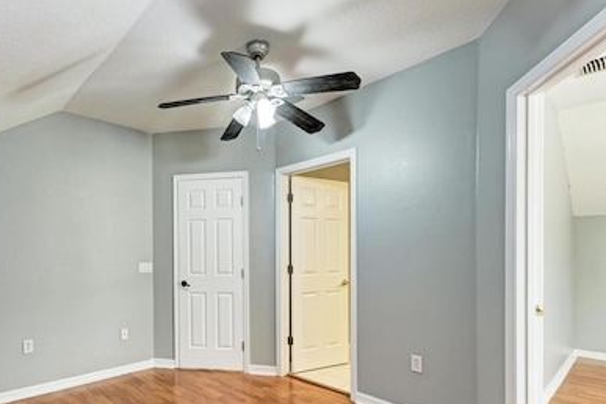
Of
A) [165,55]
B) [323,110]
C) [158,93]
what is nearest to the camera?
[165,55]

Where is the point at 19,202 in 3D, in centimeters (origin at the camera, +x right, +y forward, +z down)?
(-242, 282, 0)

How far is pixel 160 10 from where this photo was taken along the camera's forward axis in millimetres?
1974

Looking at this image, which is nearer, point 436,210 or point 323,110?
point 436,210

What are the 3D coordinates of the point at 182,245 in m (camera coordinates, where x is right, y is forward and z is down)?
(-1.29, 3.76, 0.46)

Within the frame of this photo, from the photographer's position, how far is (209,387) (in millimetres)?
3068

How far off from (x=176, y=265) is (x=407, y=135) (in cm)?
245

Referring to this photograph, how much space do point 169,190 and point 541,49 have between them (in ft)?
10.1

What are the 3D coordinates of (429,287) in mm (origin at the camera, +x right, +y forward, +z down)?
(817, 2702, 604)

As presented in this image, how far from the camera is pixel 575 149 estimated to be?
4.38 metres

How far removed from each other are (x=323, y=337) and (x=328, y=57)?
265 cm

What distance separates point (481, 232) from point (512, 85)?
0.79 m

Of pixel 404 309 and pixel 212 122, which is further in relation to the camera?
pixel 212 122

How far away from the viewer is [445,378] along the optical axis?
8.37ft

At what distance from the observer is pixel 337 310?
409cm

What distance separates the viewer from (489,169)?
7.96ft

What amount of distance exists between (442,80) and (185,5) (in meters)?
1.70

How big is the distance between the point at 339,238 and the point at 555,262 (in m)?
1.89

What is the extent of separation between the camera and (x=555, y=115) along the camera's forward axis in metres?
4.08

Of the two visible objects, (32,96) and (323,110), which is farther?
(323,110)

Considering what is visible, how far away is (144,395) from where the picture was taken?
2.79 metres

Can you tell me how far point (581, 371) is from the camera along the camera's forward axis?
420 centimetres

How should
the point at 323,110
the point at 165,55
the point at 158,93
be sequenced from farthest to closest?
the point at 323,110 → the point at 158,93 → the point at 165,55
